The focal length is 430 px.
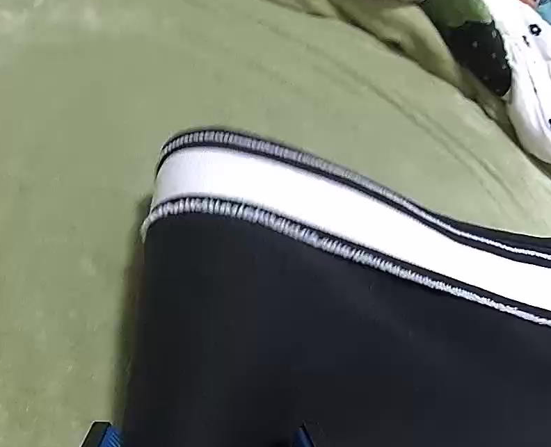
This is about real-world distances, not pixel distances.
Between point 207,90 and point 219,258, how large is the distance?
8.27 inches

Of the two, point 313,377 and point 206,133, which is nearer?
point 313,377

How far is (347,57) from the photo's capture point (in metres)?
0.507

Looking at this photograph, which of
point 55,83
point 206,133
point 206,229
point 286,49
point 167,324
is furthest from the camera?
point 286,49

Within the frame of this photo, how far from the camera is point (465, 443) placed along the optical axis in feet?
0.485

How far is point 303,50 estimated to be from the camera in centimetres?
46.7

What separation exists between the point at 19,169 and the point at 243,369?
166mm

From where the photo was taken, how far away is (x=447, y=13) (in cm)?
59.8

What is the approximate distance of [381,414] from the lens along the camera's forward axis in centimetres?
14.2

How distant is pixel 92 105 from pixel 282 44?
26.3 centimetres

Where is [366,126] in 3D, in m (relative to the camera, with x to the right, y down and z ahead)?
(0.086, -0.093, 0.390)

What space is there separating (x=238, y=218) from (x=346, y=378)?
0.072m

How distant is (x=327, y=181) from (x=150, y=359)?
111 mm

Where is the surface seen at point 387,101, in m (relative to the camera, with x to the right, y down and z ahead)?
(0.127, -0.141, 0.460)

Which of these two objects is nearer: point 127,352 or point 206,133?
point 127,352

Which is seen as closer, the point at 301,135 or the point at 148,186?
the point at 148,186

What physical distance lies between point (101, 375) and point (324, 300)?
9.1 cm

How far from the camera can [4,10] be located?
0.330m

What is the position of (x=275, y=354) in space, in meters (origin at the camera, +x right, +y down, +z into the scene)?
(0.000, 0.044, 0.138)

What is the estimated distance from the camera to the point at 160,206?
170 millimetres

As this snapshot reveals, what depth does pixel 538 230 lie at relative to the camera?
445mm

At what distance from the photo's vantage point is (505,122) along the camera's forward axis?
65.9cm

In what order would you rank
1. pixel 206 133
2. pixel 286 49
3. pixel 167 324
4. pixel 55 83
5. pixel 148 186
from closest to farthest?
pixel 167 324, pixel 206 133, pixel 148 186, pixel 55 83, pixel 286 49
